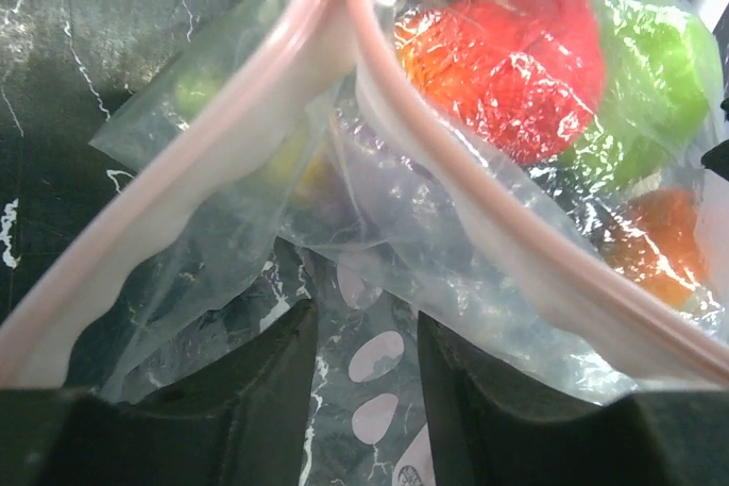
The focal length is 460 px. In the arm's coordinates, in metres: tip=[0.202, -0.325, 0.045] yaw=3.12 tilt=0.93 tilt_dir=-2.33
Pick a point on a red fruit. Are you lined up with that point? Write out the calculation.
Red fruit: at (501, 61)
Going straight down, the gripper lands at: (312, 293)
Offset right in the image ≈ 0.037 m
Offset up in the image ≈ 0.079 m
Image right, in the arm's axes = (cos(yaw), sin(yaw)) = (cos(3.12), sin(3.12)) = (-1.000, 0.022)
Image up, in the arm's axes = (-sin(yaw), cos(yaw)) = (-0.022, -1.000)
Move = offset right * image right + offset up * image up = 0.037 * (-1.000, 0.022) + 0.079 * (-0.022, -1.000) = (-0.039, -0.078) m
Target = tip + move = (0.202, -0.325) + (-0.039, -0.078) = (0.163, -0.403) m
Length of the move = sqrt((-0.039)^2 + (-0.078)^2) = 0.087 m
Lined up (within 0.02 m)? 0.087 >= 0.02, so no
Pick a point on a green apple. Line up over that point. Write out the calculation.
Green apple: at (657, 42)
Going straight down, the gripper lands at: (312, 293)
Offset right in the image ≈ 0.099 m
Offset up in the image ≈ 0.090 m
Image right, in the arm's axes = (cos(yaw), sin(yaw)) = (cos(3.12), sin(3.12)) = (-1.000, 0.022)
Image up, in the arm's axes = (-sin(yaw), cos(yaw)) = (-0.022, -1.000)
Move = offset right * image right + offset up * image up = 0.099 * (-1.000, 0.022) + 0.090 * (-0.022, -1.000) = (-0.101, -0.088) m
Target = tip + move = (0.202, -0.325) + (-0.101, -0.088) = (0.101, -0.413) m
Length of the move = sqrt((-0.101)^2 + (-0.088)^2) = 0.134 m
Lined up already (within 0.02 m)? 0.134 >= 0.02, so no
